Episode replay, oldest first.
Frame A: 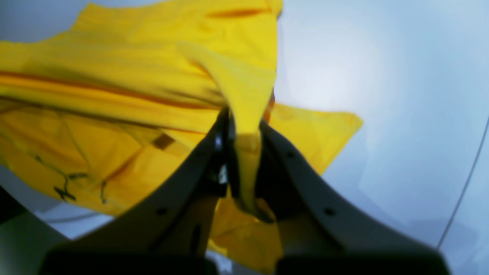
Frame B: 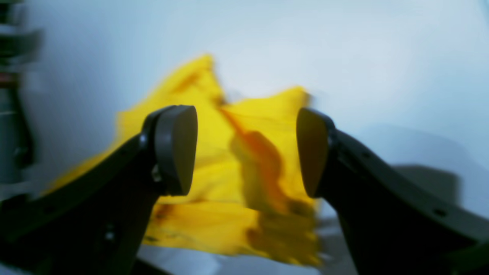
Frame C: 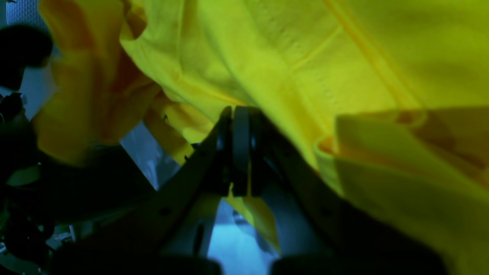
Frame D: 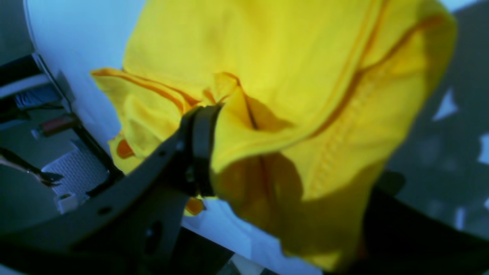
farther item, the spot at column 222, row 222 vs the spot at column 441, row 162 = the spot at column 222, row 222
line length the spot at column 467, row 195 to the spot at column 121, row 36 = 10.7 in
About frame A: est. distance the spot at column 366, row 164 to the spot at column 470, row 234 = 3.5 in
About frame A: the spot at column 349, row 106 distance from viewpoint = 6.5 in
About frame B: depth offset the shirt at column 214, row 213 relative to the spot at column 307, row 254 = 2.4 in
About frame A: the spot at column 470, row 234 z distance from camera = 6.0 in
